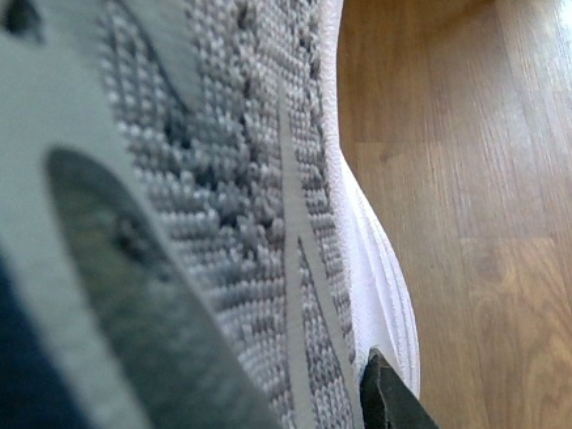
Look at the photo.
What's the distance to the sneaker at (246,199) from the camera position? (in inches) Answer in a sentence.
The sneaker at (246,199) sits 2.7 in from the camera.
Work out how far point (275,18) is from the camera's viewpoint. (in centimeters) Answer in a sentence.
Seen from the camera, point (275,18) lies at a depth of 7.8 cm.
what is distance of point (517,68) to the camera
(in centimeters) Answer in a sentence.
In camera coordinates, point (517,68) has a depth of 69.3 cm.
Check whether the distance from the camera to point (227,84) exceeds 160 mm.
no
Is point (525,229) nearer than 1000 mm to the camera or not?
yes
